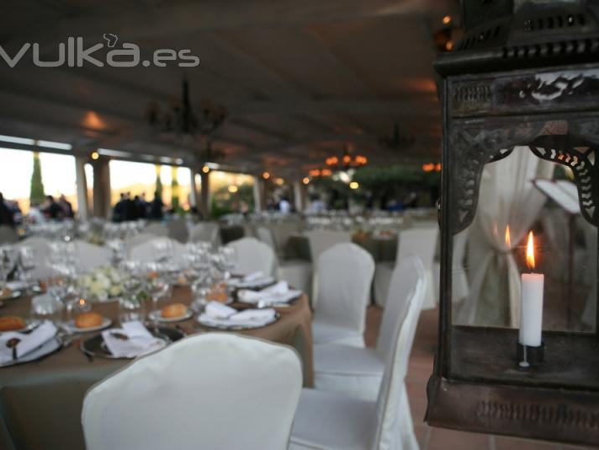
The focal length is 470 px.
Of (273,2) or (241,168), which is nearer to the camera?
(273,2)

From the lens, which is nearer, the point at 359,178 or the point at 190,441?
the point at 190,441

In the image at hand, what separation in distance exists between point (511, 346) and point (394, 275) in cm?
179

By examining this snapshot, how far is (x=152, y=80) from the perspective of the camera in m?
10.2

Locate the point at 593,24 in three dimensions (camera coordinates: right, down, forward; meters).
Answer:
(0.30, -0.20, 0.48)

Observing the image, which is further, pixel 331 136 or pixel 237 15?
pixel 331 136

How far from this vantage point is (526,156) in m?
1.38

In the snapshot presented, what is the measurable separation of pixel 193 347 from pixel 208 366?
0.20 feet

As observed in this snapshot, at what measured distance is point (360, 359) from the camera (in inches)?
99.1

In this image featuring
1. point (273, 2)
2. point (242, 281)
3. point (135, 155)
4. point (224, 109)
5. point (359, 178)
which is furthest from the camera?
point (359, 178)

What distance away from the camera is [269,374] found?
3.57 feet

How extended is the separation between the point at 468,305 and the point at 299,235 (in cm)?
575

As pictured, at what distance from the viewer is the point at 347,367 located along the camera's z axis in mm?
2418

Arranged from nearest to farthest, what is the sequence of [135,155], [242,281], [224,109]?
[242,281], [224,109], [135,155]

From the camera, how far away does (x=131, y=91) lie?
1093 cm

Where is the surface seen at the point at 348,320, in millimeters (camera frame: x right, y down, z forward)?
(324, 629, 3071)

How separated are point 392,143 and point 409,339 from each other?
12237 millimetres

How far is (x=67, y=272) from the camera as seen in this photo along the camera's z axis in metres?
2.46

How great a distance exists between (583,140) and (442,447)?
7.35ft

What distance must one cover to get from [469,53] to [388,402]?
1410 mm

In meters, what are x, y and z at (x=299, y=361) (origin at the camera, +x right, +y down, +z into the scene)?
(0.00, 0.32, 1.11)

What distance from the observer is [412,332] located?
172 centimetres

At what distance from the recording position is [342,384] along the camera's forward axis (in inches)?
94.3
